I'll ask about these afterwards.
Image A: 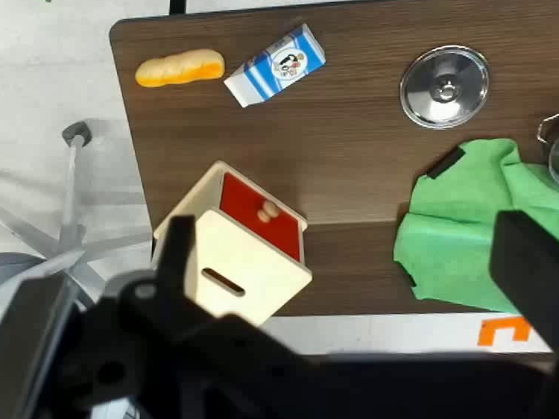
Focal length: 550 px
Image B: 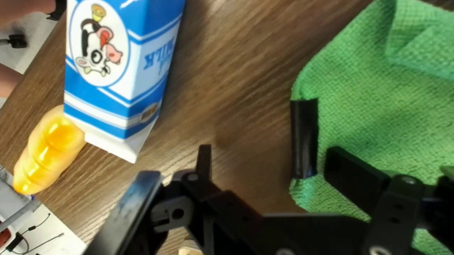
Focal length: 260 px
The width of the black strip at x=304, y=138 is 1.4 cm.
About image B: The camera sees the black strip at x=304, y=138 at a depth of 14.6 cm.
